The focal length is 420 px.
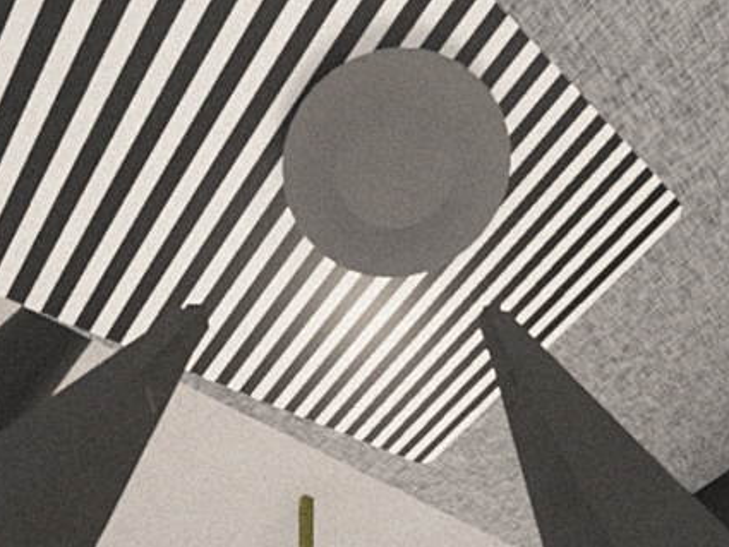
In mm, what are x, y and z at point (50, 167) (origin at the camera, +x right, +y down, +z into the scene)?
(-198, -68, 277)

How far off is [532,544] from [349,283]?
0.490 m

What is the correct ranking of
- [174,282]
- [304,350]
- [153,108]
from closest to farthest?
[153,108] → [174,282] → [304,350]

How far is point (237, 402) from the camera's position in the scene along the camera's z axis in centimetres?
38.9

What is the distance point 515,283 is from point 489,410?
153mm

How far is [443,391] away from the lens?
1.356 feet

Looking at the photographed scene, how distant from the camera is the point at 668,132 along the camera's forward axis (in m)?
0.313

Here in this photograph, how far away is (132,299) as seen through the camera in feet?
1.074

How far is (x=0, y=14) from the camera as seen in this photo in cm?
23.7

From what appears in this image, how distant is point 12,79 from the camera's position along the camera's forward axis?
0.252 meters

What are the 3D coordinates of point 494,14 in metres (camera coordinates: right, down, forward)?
(0.084, -0.167, 0.261)

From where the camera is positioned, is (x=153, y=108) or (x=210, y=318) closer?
(x=153, y=108)

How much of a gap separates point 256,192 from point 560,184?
0.762 ft

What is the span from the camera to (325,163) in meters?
0.287

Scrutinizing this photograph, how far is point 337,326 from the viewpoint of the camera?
14.23 inches

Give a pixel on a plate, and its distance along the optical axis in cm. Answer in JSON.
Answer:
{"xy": [397, 162], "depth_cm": 29.6}

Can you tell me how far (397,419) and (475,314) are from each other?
5.39 inches

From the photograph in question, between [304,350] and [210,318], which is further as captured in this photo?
[304,350]
